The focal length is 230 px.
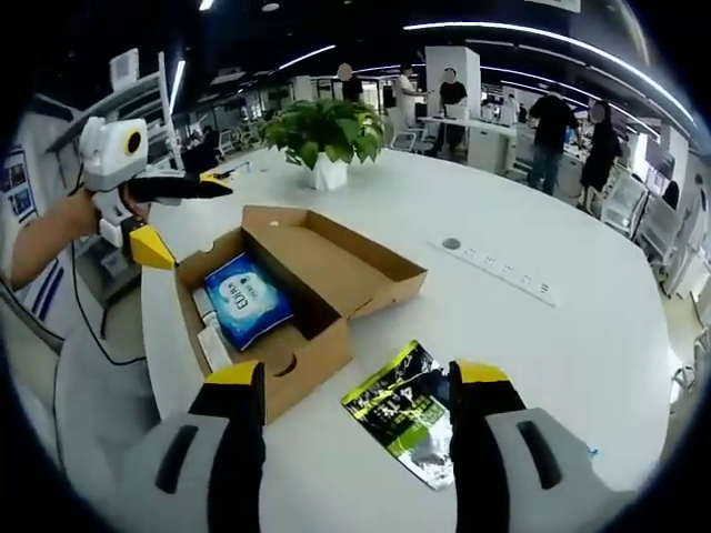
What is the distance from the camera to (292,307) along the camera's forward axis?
330mm

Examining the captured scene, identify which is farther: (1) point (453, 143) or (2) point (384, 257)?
(1) point (453, 143)

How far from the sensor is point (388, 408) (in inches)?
8.75

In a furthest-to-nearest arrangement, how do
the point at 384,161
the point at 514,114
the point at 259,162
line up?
the point at 514,114, the point at 259,162, the point at 384,161

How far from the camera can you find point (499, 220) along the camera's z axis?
0.509 metres

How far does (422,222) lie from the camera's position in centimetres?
51.7

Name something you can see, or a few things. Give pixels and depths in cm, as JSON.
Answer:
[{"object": "potted plant", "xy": [322, 133], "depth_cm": 56.6}, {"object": "round socket", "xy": [450, 244], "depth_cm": 44.4}, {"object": "soft blue wipes pack", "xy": [247, 294], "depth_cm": 33.7}, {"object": "brown cardboard shoe box", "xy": [322, 362], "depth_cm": 22.9}, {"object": "white power strip", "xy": [501, 269], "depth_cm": 37.7}, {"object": "green-black foil packet", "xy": [407, 411], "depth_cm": 21.6}]

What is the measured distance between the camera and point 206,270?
1.198 ft

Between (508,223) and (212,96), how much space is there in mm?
6853

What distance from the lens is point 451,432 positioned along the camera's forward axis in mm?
186

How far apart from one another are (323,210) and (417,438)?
54.4 cm

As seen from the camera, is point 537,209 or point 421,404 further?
point 537,209

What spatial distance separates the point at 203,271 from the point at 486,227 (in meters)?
0.606

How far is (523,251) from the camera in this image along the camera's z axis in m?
0.409

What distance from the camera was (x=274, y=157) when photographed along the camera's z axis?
125.7 centimetres

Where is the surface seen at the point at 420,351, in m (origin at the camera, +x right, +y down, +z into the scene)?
(0.080, 0.110, 0.267)

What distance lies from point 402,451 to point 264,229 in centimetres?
40.8

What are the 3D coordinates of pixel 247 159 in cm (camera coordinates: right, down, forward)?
(-74.5, -71.0, 137.5)
